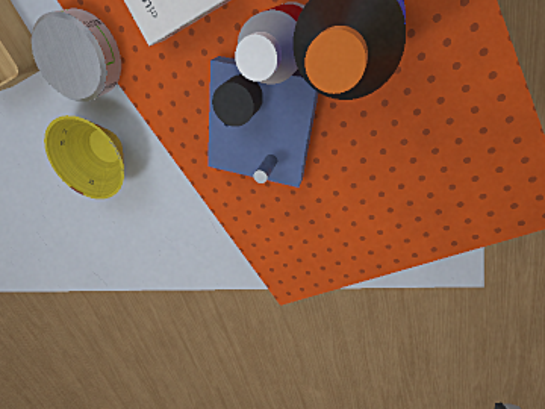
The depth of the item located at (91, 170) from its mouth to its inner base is 40 millimetres.
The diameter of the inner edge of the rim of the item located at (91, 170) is 94 millimetres.
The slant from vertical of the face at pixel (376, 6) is 30 degrees.
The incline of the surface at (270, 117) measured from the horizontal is 0 degrees.
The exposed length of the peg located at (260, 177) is 39 millimetres.
